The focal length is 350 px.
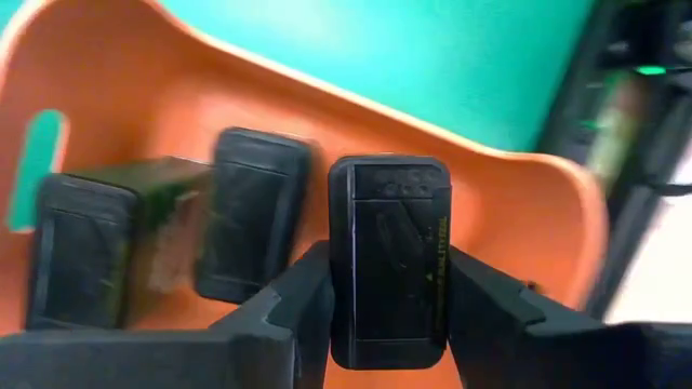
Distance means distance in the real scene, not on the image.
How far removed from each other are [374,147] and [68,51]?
0.132 m

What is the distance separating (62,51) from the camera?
10.9 centimetres

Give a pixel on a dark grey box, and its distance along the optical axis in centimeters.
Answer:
[390,216], 8.6 centimeters

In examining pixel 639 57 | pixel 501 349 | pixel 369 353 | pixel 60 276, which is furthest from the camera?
pixel 639 57

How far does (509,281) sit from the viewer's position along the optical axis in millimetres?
77

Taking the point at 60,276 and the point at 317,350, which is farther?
the point at 60,276

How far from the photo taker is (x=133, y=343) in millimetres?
34

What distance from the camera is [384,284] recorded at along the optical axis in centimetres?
8.8

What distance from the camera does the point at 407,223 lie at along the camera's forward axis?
8.7cm

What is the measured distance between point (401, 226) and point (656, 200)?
187mm

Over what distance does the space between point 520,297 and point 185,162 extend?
0.535 feet

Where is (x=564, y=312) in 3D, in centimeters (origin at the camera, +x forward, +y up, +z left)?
(6.3, -2.1, -3.9)

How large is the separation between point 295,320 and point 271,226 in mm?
61

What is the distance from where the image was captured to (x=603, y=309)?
196mm

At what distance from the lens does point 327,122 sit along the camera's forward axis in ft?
0.606

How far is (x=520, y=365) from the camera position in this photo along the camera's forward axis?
0.063 metres

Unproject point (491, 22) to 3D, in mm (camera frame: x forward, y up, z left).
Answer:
(188, 94, -76)

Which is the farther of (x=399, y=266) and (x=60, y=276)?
(x=60, y=276)
